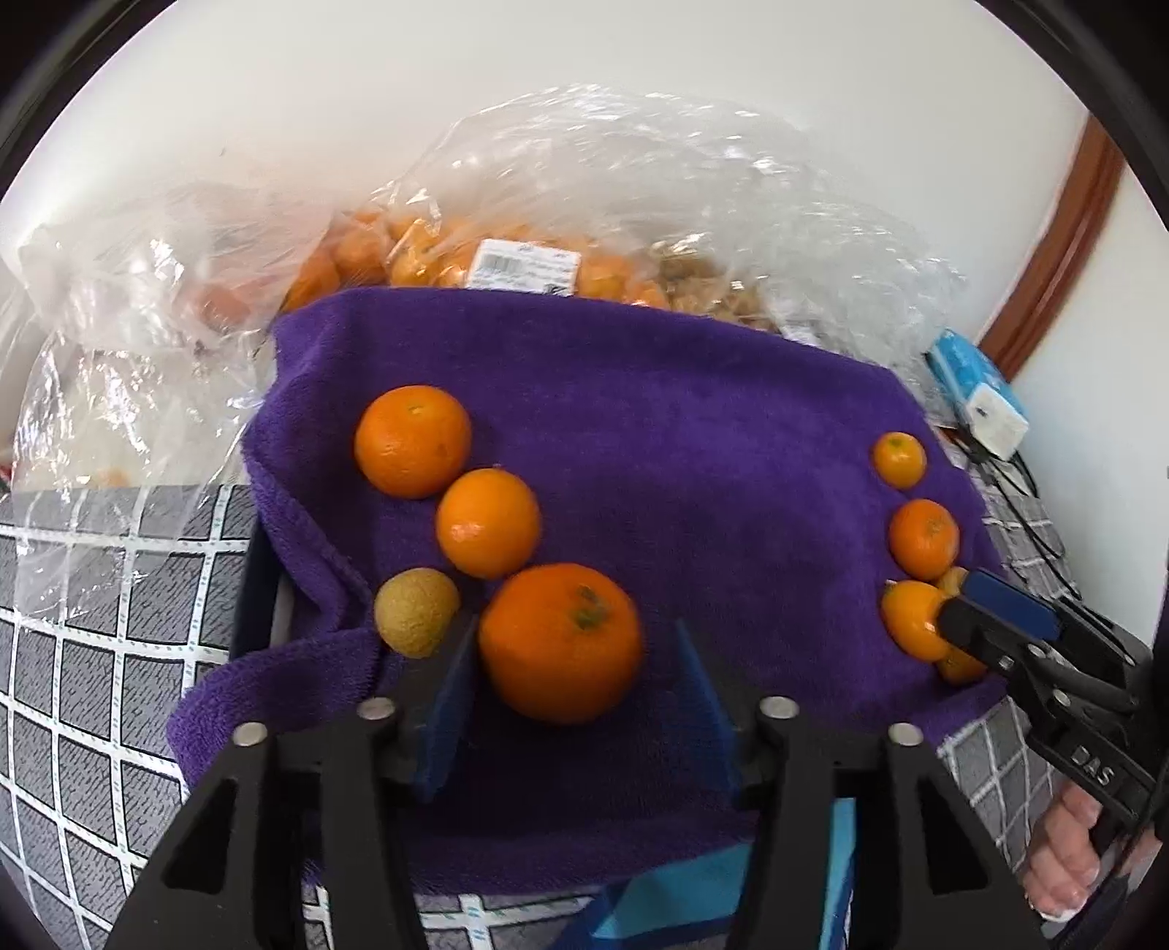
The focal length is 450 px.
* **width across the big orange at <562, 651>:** 3.9 cm
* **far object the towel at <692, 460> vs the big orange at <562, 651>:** The towel
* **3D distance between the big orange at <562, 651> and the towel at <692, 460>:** 11.9 cm
